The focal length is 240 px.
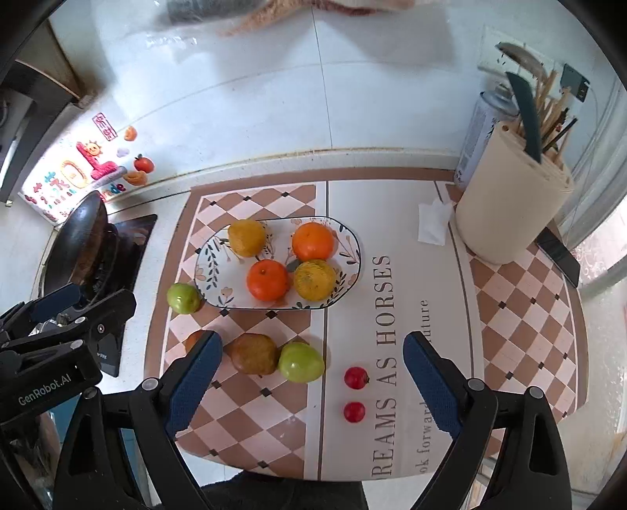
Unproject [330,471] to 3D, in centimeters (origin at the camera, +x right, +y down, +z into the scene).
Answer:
(2.6, 29.0, 25.1)

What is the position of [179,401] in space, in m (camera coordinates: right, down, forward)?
(-0.048, 0.048, 0.068)

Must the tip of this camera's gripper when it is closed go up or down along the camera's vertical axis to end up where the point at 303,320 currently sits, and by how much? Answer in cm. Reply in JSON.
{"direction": "down", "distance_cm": 4.4}

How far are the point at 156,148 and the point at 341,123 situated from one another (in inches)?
15.84

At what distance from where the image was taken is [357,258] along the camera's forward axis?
0.359 meters

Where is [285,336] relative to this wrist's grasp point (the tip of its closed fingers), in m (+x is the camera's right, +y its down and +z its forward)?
(-0.041, 0.067, 0.221)

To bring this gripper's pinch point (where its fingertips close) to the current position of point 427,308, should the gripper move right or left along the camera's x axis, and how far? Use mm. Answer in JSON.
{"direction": "right", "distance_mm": 174}

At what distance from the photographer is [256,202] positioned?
1.552ft

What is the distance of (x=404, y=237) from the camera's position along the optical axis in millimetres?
392

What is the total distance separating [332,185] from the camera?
0.463 m

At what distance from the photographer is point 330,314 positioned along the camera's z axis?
1.165ft

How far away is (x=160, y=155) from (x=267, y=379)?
1.696 ft

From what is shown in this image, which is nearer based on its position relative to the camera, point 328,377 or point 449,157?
point 328,377

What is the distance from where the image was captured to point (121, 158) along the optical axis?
1.355 ft

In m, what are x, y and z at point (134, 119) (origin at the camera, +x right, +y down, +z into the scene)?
(-0.367, -0.302, 0.327)

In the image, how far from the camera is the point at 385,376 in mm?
305

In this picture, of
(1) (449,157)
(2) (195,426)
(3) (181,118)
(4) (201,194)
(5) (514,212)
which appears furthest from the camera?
(4) (201,194)

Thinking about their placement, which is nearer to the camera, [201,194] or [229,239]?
[229,239]

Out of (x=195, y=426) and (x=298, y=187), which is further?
(x=298, y=187)

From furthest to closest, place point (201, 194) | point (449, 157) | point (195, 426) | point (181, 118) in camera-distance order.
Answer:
point (201, 194)
point (449, 157)
point (181, 118)
point (195, 426)

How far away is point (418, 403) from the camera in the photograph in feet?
0.915

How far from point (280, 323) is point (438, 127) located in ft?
1.507

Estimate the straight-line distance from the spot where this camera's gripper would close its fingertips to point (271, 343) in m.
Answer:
0.196

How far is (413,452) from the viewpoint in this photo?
24.6cm

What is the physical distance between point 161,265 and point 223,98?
0.357m

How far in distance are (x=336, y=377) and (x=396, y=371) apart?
86 millimetres

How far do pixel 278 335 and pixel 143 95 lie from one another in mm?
507
